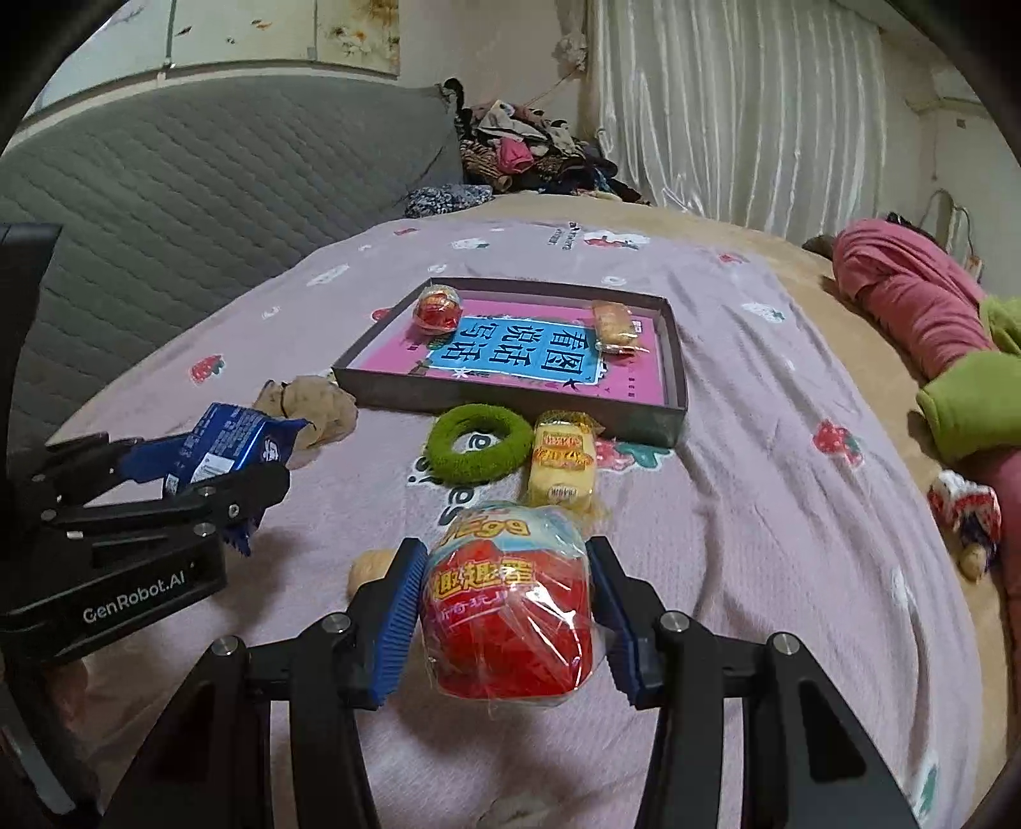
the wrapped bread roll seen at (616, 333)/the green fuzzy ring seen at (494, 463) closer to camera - the green fuzzy ring
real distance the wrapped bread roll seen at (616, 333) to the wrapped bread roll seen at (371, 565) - 30 cm
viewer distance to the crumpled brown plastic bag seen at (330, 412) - 27 cm
